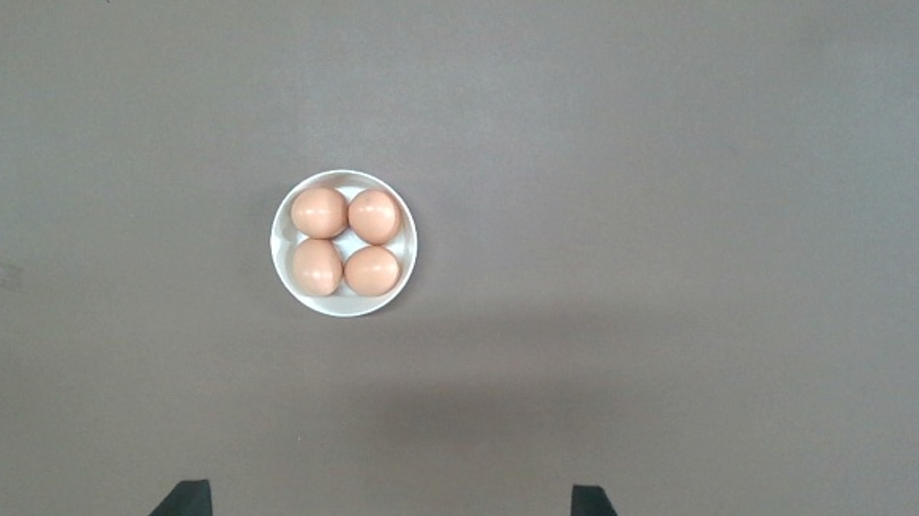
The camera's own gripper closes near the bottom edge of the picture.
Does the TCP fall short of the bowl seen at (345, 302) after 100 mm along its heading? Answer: yes
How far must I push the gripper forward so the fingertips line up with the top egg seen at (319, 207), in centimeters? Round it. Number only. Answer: 33
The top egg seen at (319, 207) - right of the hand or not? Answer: no
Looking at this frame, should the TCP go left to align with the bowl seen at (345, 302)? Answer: yes
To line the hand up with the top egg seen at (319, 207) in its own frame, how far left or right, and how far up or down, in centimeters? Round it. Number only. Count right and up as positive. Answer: [-8, 8]
